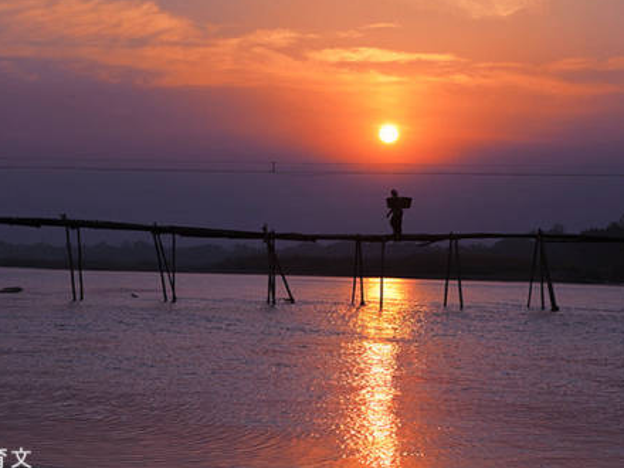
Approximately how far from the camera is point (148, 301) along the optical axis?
54.0 metres

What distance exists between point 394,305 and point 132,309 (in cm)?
1641

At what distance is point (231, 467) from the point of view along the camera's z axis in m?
10.1

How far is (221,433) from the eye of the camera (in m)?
12.2

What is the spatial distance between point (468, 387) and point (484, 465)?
278 inches

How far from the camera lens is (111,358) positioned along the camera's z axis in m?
21.6

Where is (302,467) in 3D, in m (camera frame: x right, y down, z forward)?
(-0.10, 2.53, 10.15)

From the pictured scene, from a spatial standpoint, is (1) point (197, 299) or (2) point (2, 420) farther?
(1) point (197, 299)

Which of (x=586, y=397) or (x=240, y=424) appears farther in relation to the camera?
(x=586, y=397)

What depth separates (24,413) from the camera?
43.2 ft

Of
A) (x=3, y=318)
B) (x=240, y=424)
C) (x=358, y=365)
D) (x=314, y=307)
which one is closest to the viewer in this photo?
(x=240, y=424)

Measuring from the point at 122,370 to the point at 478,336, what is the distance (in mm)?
14598

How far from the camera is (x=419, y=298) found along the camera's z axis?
6617cm

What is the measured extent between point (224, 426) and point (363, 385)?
17.5 ft

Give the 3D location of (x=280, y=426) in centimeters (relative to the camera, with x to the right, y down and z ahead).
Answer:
(-44, 264, 1285)

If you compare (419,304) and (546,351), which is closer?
(546,351)

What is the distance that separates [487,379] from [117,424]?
880cm

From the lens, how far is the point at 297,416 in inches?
540

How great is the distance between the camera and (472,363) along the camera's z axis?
21.8m

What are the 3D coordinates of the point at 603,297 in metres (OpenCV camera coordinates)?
(22.41, 4.86, 70.99)

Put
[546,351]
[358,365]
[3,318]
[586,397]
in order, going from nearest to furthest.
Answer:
1. [586,397]
2. [358,365]
3. [546,351]
4. [3,318]

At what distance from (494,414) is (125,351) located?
38.9 ft

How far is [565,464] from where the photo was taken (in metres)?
10.5
